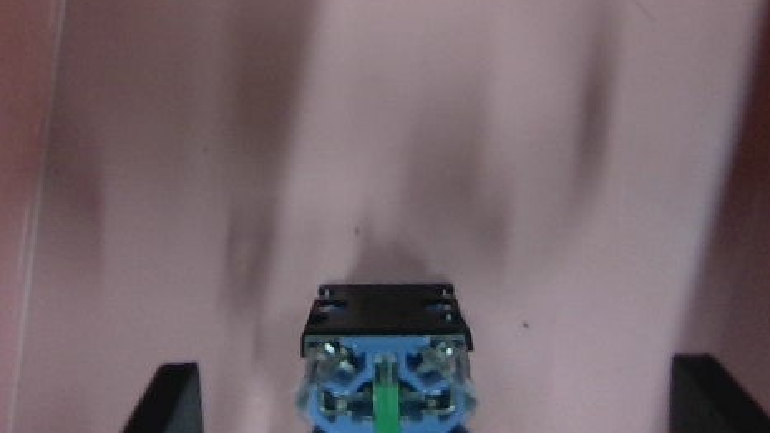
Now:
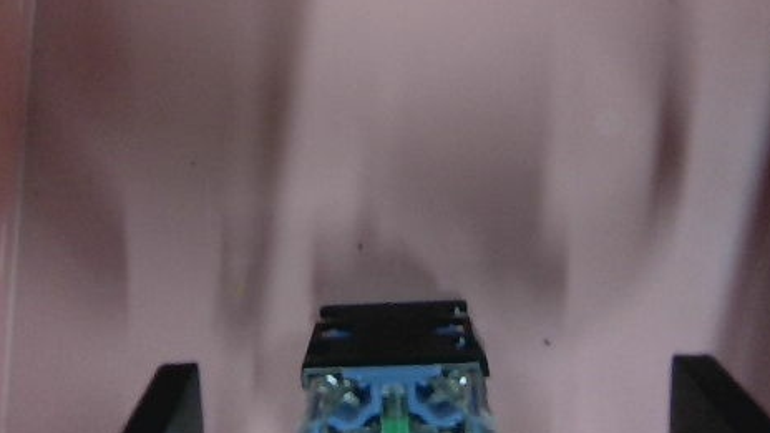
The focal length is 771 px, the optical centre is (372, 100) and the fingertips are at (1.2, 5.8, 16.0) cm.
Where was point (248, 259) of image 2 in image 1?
[252, 241]
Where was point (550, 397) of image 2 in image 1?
[526, 375]
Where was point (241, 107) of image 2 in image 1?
[253, 101]
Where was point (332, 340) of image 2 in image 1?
[330, 313]
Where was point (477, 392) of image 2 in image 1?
[461, 363]
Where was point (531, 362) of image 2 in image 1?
[511, 343]
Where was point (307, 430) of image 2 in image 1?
[306, 393]
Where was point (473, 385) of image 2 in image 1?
[458, 357]
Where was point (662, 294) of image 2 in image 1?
[633, 287]
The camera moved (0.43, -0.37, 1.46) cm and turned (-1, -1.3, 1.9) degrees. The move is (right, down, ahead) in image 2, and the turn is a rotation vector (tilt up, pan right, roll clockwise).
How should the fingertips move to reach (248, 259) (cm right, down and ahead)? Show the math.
Same point in image 1: (252, 241)
Lens distortion: small
With the camera's turn undone = (252, 241) rotated by (1, 1.3, -1.9) degrees = (275, 230)
Parallax in y = 230 - 259 = -29 px
Pixels from centre = 230 - 100 = 130 px
Depth = (focal length * move down - pixels from centre * move ahead) / parallax = (771 * (-0.37) - 130 * 1.46) / (-29) = (-285.27 - 189.8) / (-29) = -475.07 / (-29) = 16.4 cm
Right of the camera = (x - centre x) * depth / focal length = (248 - 372) * 16.4 / 771 = -2.6 cm
Down from the camera = (y - centre y) * depth / focal length = (259 - 100) * 16.4 / 771 = 3.4 cm
Offset = (right, down, depth) - fingertips = (-2.6, 3.4, 16.4) - (1.2, 5.8, 16.0) = (-3.8, -2.4, 0.4) cm
If I closed now, would that point be between the fingertips? no
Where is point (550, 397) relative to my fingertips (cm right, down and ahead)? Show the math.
Same point in image 1: (526, 375)
Lens distortion: small
With the camera's turn undone = (526, 375) rotated by (1, 1.3, -1.9) degrees = (552, 356)
Parallax in y = 356 - 397 = -41 px
Pixels from centre = 356 - 100 = 256 px
Depth = (focal length * move down - pixels from centre * move ahead) / parallax = (771 * (-0.37) - 256 * 1.46) / (-41) = (-285.27 - 373.76) / (-41) = -659.03 / (-41) = 16.1 cm
Right of the camera = (x - centre x) * depth / focal length = (550 - 372) * 16.1 / 771 = 3.7 cm
Down from the camera = (y - centre y) * depth / focal length = (397 - 100) * 16.1 / 771 = 6.2 cm
Offset = (right, down, depth) - fingertips = (3.7, 6.2, 16.1) - (1.2, 5.8, 16.0) = (2.5, 0.4, 0.1) cm
If I closed now, would that point be between the fingertips? maybe
